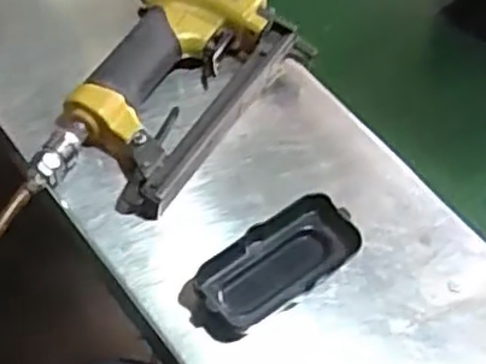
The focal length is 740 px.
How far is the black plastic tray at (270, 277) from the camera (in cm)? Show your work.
Opposite edges: (192, 324), (348, 214)
Physical size ≈ 12.4 cm
Size in the image = √((348 - 192)² + (324 - 214)²) = 191 px
Distance = focal length × physical size / size in the image = 740 × 12.4 / 191 = 48.0 cm
